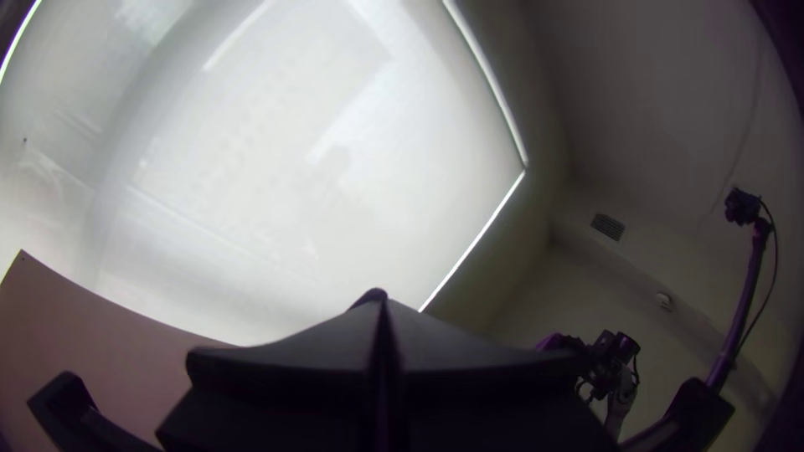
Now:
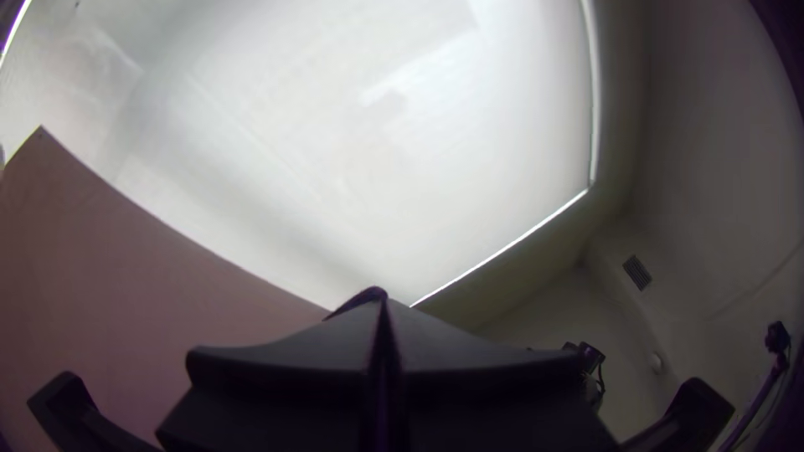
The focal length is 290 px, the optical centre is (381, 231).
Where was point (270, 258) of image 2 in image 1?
[248, 330]
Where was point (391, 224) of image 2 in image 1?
[345, 269]
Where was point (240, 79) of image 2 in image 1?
[172, 182]
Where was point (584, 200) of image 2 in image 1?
[526, 181]
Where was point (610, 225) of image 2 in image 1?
[566, 194]
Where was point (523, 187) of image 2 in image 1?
[457, 193]
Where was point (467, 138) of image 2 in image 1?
[383, 169]
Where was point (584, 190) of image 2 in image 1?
[522, 172]
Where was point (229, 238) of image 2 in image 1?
[206, 321]
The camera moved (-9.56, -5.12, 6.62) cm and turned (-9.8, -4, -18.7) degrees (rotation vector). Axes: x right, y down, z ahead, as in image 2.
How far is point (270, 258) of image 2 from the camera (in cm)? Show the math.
Match in image 1: (248, 330)
Lens distortion: too large to triangulate
Estimated depth ≈ 84.0 cm
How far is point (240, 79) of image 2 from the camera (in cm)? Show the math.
Match in image 1: (172, 182)
Lens distortion: too large to triangulate
Estimated depth ≈ 47.2 cm
